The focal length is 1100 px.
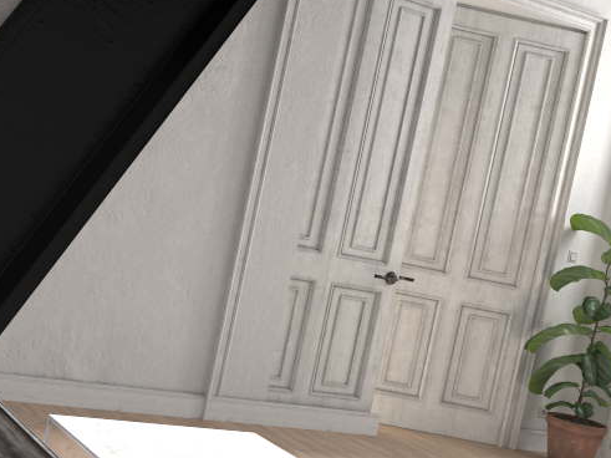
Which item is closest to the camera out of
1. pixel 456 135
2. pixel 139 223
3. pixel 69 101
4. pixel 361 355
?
pixel 69 101

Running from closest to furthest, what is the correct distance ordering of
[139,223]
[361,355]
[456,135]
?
[139,223], [361,355], [456,135]

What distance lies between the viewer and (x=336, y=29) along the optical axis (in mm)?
6472

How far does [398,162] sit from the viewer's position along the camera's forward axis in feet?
22.5

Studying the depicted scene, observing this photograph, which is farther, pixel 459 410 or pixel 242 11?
pixel 459 410

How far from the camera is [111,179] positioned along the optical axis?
1.52ft

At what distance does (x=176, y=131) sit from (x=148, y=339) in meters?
1.16

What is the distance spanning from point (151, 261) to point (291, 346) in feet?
3.59

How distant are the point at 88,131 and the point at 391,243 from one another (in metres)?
6.43

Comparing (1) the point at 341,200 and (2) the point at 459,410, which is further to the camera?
(2) the point at 459,410

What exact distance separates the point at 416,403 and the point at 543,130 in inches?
78.9

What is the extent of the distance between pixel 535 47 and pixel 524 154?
707 millimetres

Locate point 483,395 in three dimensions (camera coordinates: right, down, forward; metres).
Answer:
(1.19, 1.12, 7.50)

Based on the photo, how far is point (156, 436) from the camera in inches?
152

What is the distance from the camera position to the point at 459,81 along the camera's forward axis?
738 centimetres

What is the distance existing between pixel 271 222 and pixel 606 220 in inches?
103

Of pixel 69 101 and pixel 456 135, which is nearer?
pixel 69 101

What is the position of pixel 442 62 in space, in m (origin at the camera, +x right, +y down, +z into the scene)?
(0.84, -1.02, 6.91)

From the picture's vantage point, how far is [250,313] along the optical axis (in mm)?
6399

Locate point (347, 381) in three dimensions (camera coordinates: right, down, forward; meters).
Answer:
(0.26, 0.94, 6.85)

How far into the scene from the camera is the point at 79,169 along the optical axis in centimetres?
48

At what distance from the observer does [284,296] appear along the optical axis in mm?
6506

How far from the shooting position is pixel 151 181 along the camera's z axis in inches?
236
